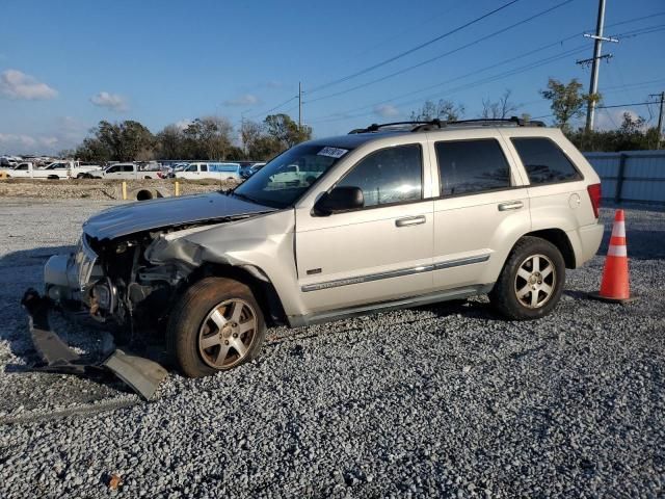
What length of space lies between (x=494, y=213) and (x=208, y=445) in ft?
10.5

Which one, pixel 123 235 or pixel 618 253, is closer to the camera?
pixel 123 235

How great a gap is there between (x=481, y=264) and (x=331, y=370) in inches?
69.7

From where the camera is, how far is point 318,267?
4.18m

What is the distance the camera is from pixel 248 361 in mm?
4145

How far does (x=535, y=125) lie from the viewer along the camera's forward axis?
5531mm

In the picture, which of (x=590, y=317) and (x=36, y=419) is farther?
(x=590, y=317)

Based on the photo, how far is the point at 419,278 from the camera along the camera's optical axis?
4598mm

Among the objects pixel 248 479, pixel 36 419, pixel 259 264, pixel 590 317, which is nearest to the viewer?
pixel 248 479

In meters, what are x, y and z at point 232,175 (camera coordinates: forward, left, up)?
(50.75, 9.64, 7.14)

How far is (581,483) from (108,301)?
335 centimetres

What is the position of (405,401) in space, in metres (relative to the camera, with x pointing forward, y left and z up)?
(3.54, -0.49, -1.02)

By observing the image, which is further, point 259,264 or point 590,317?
point 590,317

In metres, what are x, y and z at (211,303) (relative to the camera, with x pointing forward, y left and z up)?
(3.86, 0.88, -0.39)

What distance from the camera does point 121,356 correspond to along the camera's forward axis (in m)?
3.82

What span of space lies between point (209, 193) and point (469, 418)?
11.2ft

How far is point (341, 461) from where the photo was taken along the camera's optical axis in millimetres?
2875

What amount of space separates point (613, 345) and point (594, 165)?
19.0m

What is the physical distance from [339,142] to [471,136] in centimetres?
124

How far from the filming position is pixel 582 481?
2.70 meters

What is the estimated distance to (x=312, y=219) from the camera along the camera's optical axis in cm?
415

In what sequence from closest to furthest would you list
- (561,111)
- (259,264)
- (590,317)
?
(259,264) → (590,317) → (561,111)

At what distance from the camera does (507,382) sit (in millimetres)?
3846
